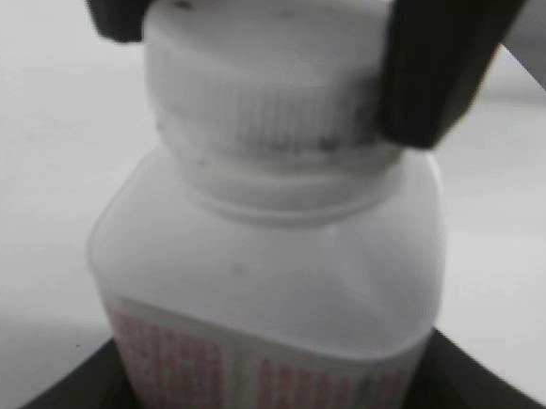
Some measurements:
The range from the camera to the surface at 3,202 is 19.4 centimeters.
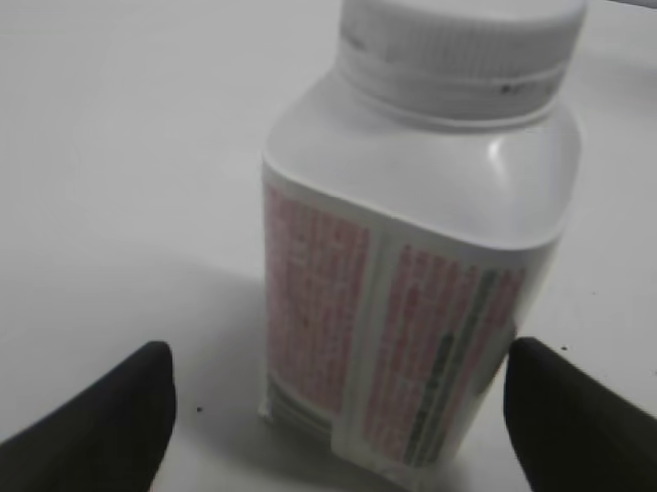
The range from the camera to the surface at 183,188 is 20.5 centimeters.
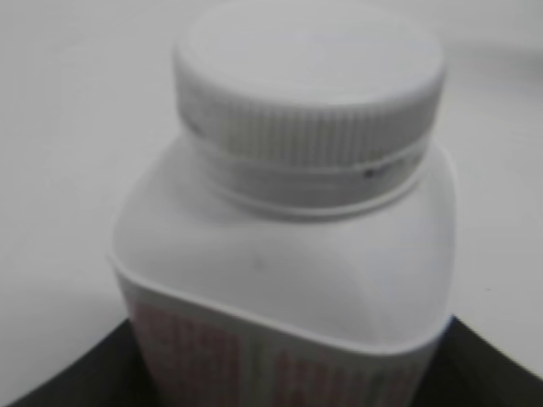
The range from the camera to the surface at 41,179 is 19.9 centimeters.
